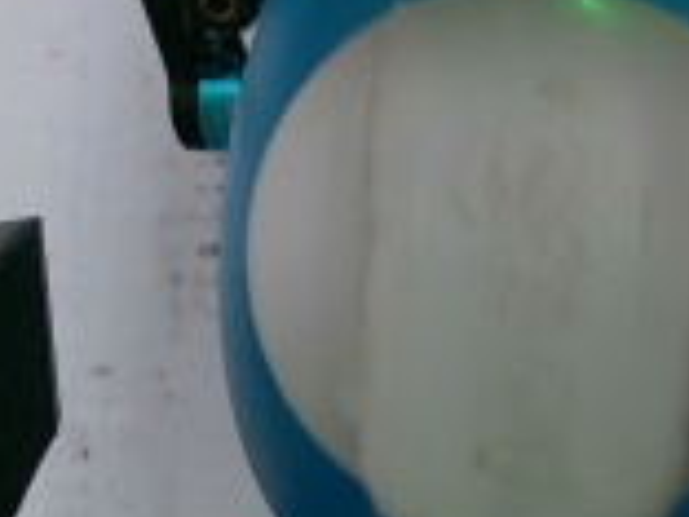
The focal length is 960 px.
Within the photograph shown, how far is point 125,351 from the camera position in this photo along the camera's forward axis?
363mm

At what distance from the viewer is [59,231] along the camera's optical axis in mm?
369

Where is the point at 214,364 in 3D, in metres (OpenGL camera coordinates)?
(-0.049, -0.040, -0.358)

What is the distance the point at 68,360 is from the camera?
36.6 centimetres

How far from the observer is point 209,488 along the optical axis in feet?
1.17

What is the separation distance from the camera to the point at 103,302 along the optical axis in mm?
365

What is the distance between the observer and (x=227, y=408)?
0.36 meters

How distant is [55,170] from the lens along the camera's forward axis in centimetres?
37.0

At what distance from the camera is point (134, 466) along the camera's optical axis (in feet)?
1.18

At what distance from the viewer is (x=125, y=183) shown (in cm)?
36.6

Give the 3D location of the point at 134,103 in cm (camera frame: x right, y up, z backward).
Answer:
(-8.1, 6.0, -36.8)

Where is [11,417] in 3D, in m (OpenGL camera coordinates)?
(-0.033, -0.016, -0.094)
